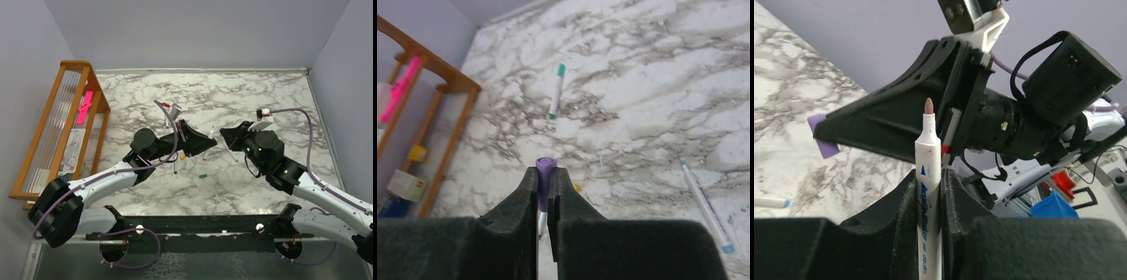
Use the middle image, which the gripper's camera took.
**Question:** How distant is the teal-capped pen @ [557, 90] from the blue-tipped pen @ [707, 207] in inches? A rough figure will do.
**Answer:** 13

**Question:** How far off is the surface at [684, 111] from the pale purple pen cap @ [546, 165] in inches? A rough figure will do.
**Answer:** 11

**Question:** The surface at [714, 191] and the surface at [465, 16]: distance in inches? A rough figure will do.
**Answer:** 34

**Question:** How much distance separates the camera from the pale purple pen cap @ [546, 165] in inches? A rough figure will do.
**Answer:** 5

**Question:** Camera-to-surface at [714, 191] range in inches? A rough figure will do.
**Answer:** 12

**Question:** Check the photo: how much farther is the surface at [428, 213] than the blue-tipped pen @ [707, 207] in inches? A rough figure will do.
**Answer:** 11

